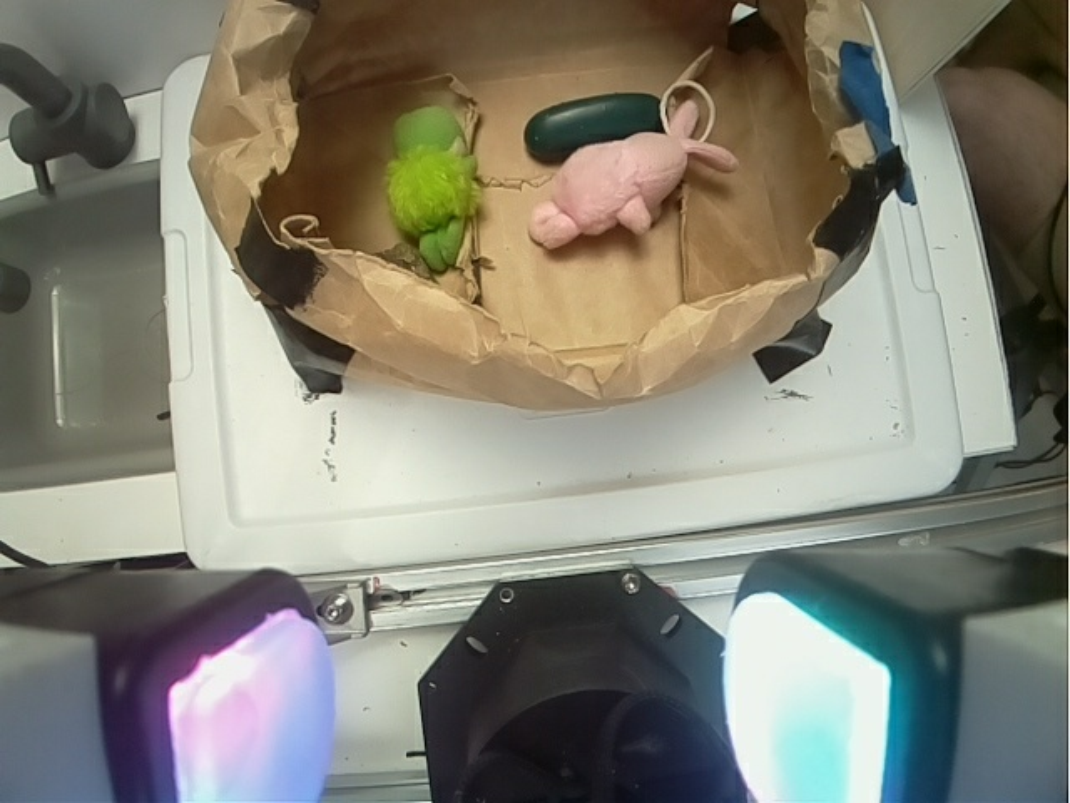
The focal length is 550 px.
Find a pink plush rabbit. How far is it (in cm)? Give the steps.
Location: (611, 183)
Endpoints: (528, 228), (711, 145)
Size in the image = √((711 - 528)² + (228 - 145)²) = 201 px
True size ≈ 9.5 cm
Distance from the camera = focal length · true size / size in the image = 550 · 9.5 / 201 = 26.0 cm
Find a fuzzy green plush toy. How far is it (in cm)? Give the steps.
Location: (432, 188)
Endpoints: (433, 106), (433, 270)
Size in the image = 270 - 106 = 164 px
True size ≈ 7.7 cm
Distance from the camera = focal length · true size / size in the image = 550 · 7.7 / 164 = 25.8 cm
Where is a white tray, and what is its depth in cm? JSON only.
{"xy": [365, 477], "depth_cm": 28.6}
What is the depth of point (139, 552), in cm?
29.8
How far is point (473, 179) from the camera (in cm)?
28.8
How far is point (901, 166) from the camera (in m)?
0.16
